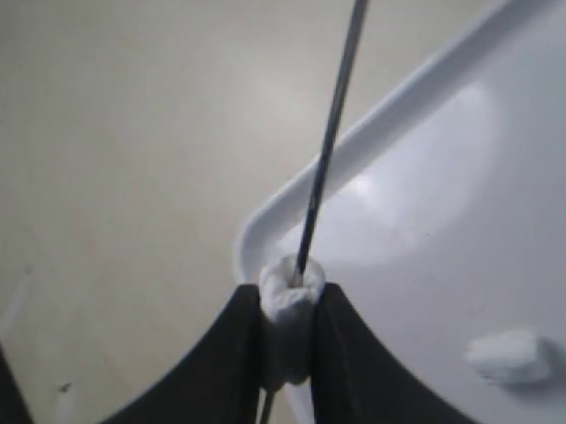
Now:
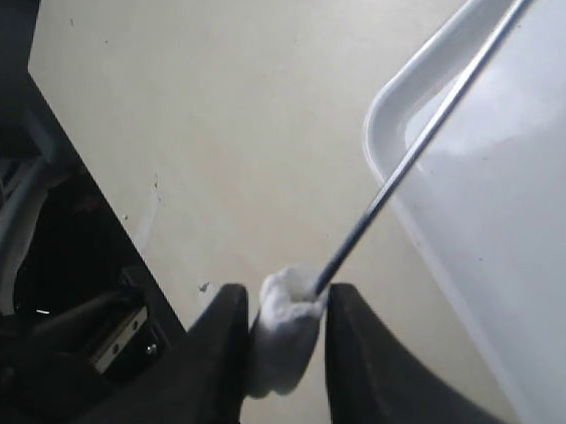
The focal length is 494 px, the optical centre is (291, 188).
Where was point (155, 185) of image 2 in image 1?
[29, 271]
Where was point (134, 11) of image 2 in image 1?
[40, 98]
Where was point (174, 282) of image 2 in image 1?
[30, 379]
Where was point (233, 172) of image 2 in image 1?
[112, 268]
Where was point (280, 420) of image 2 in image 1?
out of view
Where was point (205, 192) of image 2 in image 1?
[80, 285]
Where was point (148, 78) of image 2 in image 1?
[42, 163]
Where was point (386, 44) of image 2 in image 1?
[263, 173]
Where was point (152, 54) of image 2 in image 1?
[50, 141]
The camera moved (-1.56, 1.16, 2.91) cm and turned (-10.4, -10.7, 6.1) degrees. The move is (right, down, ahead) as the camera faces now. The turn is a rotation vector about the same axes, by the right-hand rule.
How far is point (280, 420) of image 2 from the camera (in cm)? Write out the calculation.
In image 1: out of view, so can't triangulate
Depth by eye ≈ 32.4 cm
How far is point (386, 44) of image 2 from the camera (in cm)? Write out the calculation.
In image 1: (263, 173)
Lens distortion: small
Corrected for the turn = (263, 173) rotated by (10.4, 10.7, -6.1) degrees = (350, 79)
Parallax in x = 350 - 386 = -36 px
Pixels from centre = 350 - 291 = 59 px
Depth = (focal length × move right - pixels from centre × move ahead) / parallax = (494 × (-1.56) - 59 × 2.91) / (-36) = (-770.64 - 171.69) / (-36) = -942.33 / (-36) = 26.2 cm
